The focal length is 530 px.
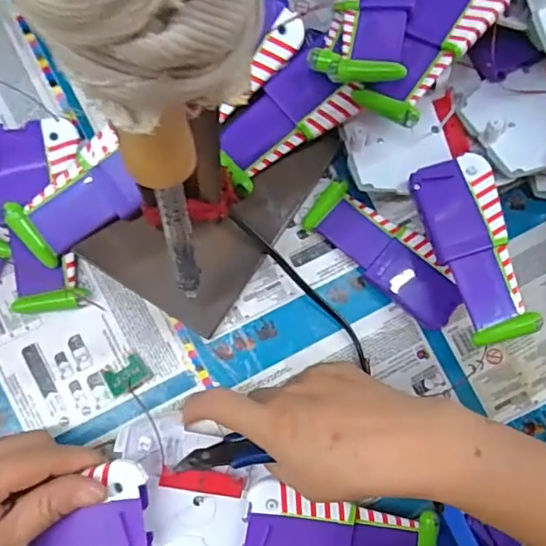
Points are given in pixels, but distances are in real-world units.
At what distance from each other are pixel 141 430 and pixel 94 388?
4.4 centimetres

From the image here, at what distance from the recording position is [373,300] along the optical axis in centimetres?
36.3

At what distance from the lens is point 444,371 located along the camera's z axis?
355mm

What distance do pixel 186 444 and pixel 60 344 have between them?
10.2 cm

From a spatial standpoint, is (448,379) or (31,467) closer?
(31,467)

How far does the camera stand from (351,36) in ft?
1.085

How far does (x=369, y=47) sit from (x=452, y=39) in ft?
0.174

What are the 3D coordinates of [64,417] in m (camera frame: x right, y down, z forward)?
(-0.129, 0.090, 0.335)

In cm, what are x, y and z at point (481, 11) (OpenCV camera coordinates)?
(12.9, -16.0, 33.4)

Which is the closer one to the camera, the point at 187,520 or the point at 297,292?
the point at 187,520

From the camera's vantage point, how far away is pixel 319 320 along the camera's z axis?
1.170 feet

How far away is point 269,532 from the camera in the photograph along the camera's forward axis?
11.88 inches

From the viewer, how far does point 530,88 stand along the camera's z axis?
14.06 inches

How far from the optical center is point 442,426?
25.5 centimetres

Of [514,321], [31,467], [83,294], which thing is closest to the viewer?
[31,467]

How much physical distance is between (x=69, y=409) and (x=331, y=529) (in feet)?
0.582

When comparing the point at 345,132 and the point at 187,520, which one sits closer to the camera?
the point at 187,520

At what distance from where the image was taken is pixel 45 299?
33.5 centimetres

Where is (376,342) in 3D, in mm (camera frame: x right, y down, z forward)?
(71, 48, 357)

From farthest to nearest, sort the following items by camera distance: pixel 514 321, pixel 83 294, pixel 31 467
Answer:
pixel 83 294 > pixel 514 321 > pixel 31 467

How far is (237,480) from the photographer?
1.042 feet

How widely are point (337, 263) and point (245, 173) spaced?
0.280 feet

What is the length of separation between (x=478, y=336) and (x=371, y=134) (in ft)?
0.495
